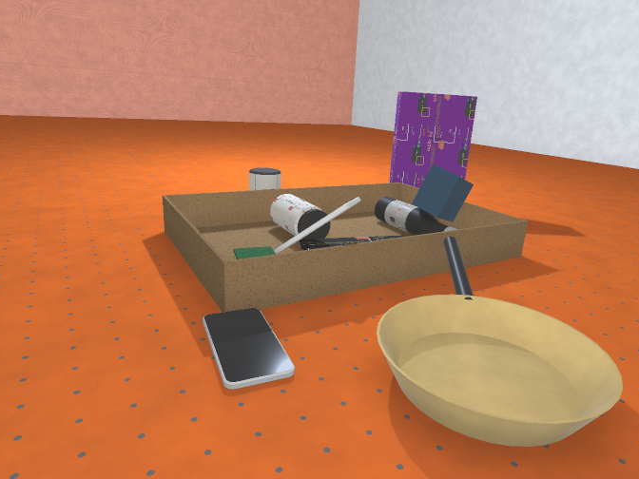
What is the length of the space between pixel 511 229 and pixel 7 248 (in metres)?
0.899

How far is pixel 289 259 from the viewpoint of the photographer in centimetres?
60.3

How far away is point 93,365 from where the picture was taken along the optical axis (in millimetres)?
470

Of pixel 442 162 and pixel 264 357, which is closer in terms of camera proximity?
pixel 264 357

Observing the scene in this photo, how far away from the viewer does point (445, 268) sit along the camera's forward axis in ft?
2.501

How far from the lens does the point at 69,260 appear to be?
2.428 ft

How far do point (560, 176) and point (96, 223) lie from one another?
1901 millimetres

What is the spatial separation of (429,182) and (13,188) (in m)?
1.072

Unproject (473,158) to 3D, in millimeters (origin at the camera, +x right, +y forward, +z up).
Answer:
(879, 2472, 464)

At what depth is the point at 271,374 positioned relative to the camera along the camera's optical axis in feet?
1.481

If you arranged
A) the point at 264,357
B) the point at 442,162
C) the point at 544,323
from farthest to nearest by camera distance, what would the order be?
the point at 442,162 > the point at 544,323 > the point at 264,357

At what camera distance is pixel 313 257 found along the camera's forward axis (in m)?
0.620

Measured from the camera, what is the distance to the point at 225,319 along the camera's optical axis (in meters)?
0.556

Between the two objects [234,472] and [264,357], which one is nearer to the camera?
[234,472]

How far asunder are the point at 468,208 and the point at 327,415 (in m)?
0.683

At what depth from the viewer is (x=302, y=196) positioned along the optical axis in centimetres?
103.5

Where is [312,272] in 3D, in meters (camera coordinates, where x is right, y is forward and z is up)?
(-0.009, 0.627, -0.047)

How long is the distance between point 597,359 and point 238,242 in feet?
2.026

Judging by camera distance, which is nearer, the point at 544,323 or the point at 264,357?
the point at 264,357

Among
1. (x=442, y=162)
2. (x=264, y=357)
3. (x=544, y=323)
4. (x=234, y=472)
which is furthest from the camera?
(x=442, y=162)

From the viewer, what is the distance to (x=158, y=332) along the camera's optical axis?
0.538m

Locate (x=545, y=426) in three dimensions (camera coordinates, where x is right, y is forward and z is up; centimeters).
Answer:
(18.1, 34.4, -15.0)

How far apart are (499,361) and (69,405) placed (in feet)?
1.446
